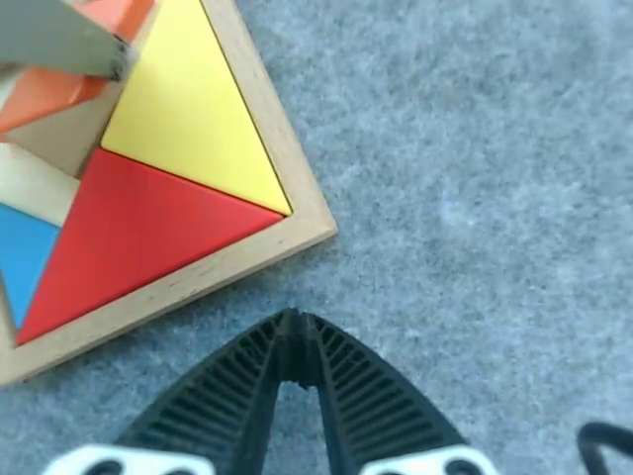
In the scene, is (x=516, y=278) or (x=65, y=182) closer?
(x=516, y=278)

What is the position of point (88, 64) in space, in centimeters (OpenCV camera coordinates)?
(-7.2, -5.2, 13.4)

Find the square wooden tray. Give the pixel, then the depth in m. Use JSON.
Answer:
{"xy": [199, 282], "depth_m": 0.135}

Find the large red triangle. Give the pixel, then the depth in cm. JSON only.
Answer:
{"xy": [139, 233], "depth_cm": 13.9}

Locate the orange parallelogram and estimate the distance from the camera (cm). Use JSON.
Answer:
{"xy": [40, 89], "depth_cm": 14.9}

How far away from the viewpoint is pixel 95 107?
148 mm

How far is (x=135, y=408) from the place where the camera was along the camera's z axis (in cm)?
14.2

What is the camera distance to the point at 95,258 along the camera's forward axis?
14.0cm

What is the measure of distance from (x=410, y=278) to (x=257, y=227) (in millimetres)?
49

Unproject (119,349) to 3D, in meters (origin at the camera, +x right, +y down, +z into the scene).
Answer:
(-0.068, 0.036, 0.146)

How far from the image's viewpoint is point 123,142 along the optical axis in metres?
0.144

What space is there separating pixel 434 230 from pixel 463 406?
2.00 inches

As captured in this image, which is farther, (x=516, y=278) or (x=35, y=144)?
(x=35, y=144)

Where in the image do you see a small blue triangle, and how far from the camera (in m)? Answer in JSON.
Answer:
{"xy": [25, 257], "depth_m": 0.144}

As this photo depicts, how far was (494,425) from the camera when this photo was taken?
0.409ft

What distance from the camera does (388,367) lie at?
10.1cm

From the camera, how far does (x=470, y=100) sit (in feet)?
0.449

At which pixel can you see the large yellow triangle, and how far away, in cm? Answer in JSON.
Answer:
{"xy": [189, 119], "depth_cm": 14.1}

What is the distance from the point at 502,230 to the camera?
13.1cm

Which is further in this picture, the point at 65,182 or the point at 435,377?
the point at 65,182

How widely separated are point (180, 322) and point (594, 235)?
0.127 metres

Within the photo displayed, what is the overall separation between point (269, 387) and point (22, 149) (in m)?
0.127
